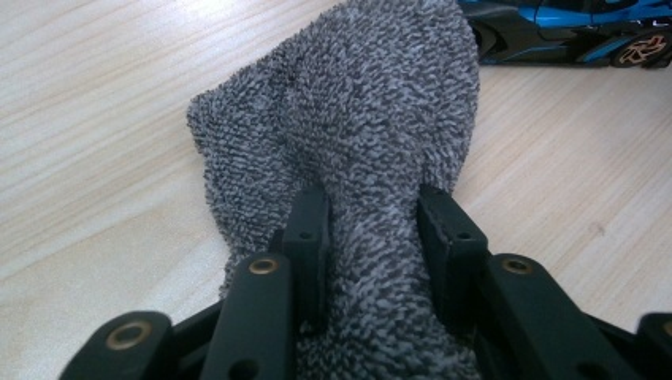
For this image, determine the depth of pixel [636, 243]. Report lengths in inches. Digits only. 5.1
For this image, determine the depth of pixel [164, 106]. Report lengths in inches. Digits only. 5.5
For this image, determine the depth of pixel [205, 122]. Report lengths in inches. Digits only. 4.3
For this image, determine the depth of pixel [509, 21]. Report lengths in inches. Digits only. 5.5
